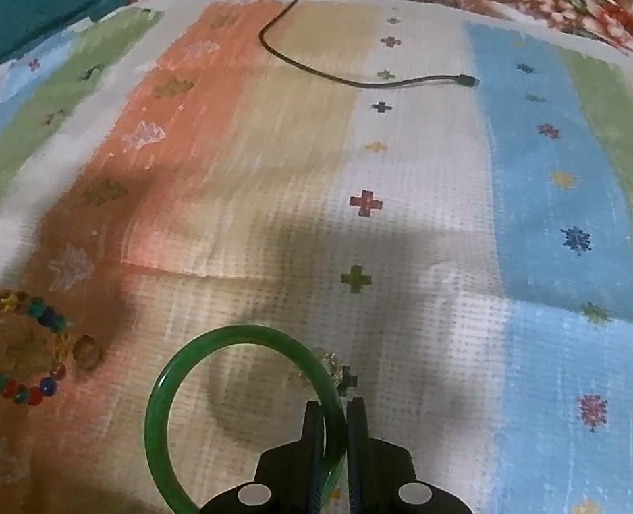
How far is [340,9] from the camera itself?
43.4 centimetres

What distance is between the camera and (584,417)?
17.3 cm

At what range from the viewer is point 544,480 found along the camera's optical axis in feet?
0.518

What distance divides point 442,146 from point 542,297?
134mm

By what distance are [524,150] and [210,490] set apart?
30.8 centimetres

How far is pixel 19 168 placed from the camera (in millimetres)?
309

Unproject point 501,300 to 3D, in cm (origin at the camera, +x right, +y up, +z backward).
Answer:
(10.0, -2.2, -20.8)

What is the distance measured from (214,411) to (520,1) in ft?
2.114

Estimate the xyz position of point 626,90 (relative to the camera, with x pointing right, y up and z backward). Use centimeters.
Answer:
(36.0, 21.7, -36.5)

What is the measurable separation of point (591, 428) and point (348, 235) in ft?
0.579

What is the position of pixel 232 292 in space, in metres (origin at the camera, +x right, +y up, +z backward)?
(-0.047, -0.019, -0.229)

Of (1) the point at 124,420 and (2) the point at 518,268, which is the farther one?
(2) the point at 518,268

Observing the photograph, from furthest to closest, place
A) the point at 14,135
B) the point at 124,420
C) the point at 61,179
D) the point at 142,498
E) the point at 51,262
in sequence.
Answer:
the point at 14,135 → the point at 61,179 → the point at 51,262 → the point at 124,420 → the point at 142,498

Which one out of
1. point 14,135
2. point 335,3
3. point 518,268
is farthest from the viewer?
point 335,3

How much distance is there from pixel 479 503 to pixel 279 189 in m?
0.217

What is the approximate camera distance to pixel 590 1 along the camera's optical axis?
0.474 meters

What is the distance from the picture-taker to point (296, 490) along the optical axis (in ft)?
0.249

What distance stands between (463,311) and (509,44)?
1.194ft

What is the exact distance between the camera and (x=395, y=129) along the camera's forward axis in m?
0.300

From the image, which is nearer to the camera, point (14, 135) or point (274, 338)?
point (274, 338)

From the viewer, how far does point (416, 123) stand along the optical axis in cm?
30.4

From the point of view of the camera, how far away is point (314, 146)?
29.2 cm

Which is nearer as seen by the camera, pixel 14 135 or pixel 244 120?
pixel 244 120
